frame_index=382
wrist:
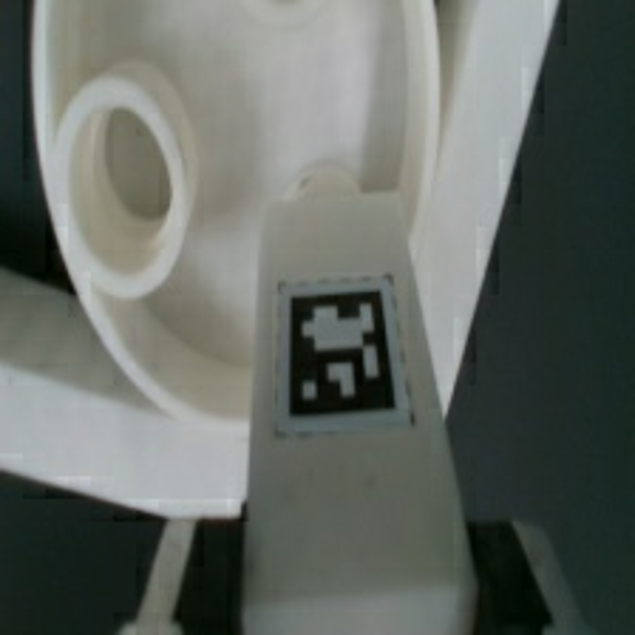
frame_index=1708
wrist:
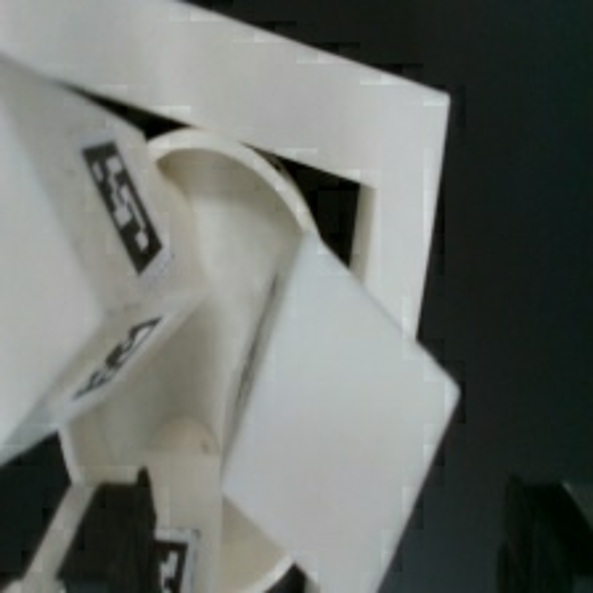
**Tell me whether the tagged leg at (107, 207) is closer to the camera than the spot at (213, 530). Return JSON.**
{"estimate": true}

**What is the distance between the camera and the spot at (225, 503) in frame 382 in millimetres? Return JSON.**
{"estimate_mm": 143}

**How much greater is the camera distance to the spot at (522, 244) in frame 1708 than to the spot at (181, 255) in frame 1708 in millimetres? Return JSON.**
{"estimate_mm": 42}

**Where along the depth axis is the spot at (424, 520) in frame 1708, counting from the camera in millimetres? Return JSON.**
{"estimate_mm": 191}

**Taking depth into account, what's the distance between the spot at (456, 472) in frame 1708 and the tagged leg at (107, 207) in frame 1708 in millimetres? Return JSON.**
{"estimate_mm": 156}

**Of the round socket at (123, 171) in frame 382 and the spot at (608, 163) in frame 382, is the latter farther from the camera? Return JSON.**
{"estimate": true}

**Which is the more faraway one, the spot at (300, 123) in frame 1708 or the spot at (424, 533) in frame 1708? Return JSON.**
{"estimate": "spot at (424, 533) in frame 1708"}

